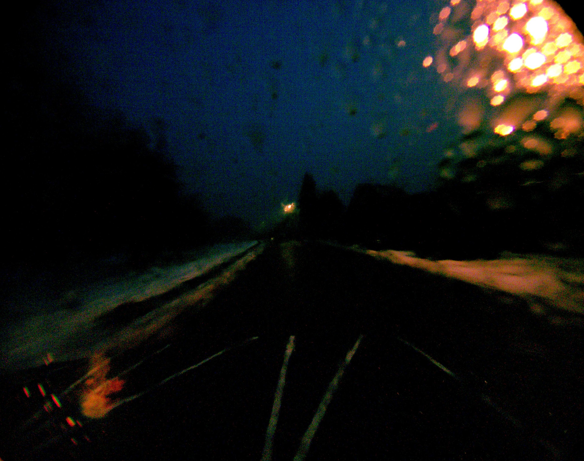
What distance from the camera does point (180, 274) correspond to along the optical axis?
26.2ft

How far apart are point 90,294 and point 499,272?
1385cm

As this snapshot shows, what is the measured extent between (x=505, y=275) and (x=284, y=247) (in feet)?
56.1

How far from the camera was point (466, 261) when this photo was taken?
10.3 m

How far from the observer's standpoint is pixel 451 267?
816cm

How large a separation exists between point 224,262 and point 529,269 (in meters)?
13.3

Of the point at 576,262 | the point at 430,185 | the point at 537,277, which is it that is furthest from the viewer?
the point at 576,262

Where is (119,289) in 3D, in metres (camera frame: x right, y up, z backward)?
(-5.61, -1.83, -6.61)

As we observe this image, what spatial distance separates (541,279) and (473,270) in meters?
1.65

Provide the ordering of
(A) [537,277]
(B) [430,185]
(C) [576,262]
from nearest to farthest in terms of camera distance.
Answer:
(B) [430,185] → (A) [537,277] → (C) [576,262]

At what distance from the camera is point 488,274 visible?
6.98 m

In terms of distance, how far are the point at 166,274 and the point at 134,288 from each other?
2010 mm

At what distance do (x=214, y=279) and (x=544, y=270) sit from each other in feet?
40.4

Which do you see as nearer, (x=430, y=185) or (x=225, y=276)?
(x=430, y=185)

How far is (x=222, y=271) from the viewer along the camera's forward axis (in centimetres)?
882

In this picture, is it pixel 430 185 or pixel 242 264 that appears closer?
pixel 430 185

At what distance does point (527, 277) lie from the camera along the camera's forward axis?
21.3 ft

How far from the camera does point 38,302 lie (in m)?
6.68

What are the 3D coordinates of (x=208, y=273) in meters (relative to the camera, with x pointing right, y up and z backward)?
(-3.50, -1.68, -8.53)

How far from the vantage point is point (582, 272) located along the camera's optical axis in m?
7.11

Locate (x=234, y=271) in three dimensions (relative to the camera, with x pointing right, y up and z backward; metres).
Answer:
(-2.37, -1.57, -8.31)

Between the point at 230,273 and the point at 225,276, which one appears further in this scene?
the point at 230,273

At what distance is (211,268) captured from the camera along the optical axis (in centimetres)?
905
